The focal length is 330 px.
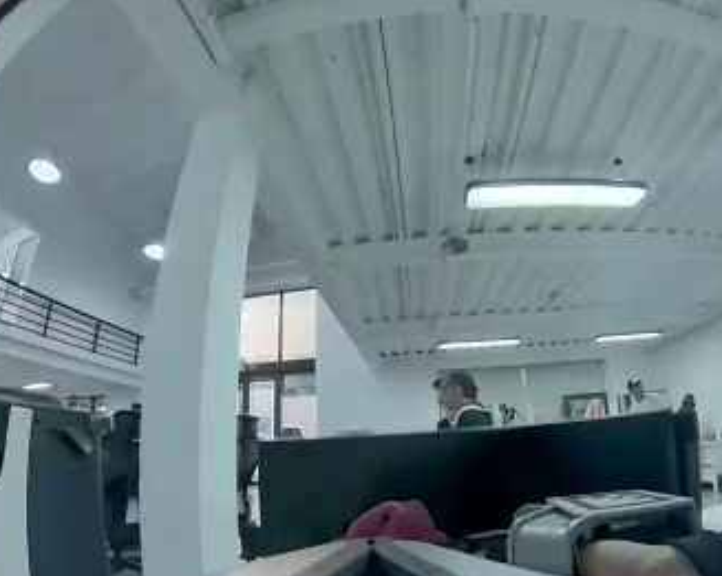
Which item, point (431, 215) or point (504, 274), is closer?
point (431, 215)

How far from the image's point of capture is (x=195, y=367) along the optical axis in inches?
37.74

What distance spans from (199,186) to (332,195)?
130.0 centimetres

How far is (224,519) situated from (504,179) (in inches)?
85.35

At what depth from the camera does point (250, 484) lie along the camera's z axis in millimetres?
2004

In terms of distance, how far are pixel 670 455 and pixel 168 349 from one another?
1.216m

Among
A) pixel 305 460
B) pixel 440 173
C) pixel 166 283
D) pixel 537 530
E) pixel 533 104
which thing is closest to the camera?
pixel 537 530

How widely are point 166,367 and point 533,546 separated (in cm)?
113.4

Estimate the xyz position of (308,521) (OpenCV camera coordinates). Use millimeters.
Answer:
(-42, 175, 210)

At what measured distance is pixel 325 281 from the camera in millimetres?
3149

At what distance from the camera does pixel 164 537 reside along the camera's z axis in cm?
74.0

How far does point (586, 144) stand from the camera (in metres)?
1.964

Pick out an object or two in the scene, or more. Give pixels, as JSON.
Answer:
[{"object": "cloth", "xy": [398, 524]}]

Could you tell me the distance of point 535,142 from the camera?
2015 millimetres

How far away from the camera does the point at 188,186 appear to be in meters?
1.328

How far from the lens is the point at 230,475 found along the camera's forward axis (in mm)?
951

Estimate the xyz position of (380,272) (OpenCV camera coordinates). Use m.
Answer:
(0.203, -0.162, 3.482)

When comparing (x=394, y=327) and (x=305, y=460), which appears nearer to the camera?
(x=305, y=460)
